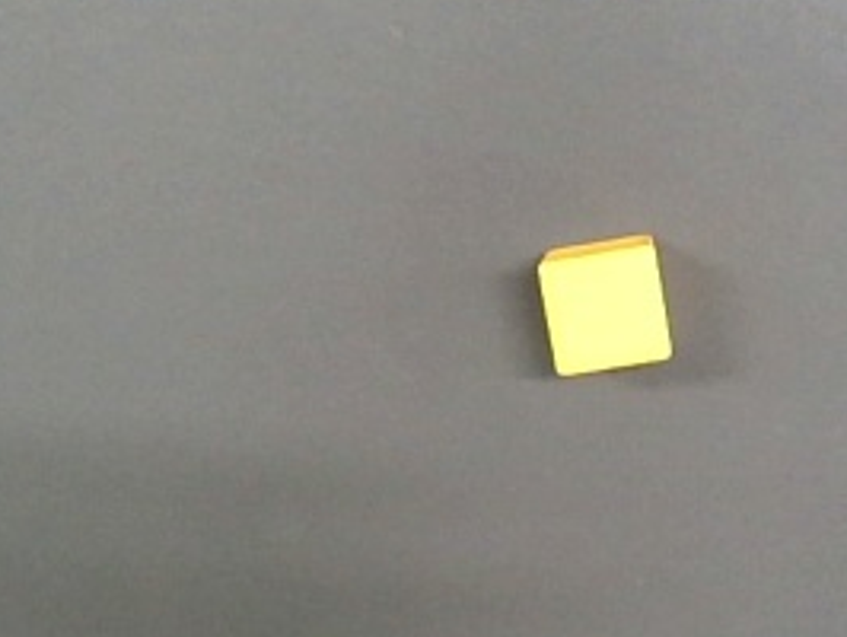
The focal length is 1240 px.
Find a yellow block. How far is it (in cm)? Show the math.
Position in the image: (600, 288)
Opposite edges: (593, 242), (614, 368)
Apparent size = √((614 − 593)² + (368 − 242)²) = 128 px
Actual size ≈ 5.4 cm
Distance = focal length × actual size / apparent size = 1240 × 5.4 / 128 = 52.3 cm
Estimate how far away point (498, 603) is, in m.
0.60
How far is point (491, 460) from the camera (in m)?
0.59
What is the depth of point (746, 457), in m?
0.59
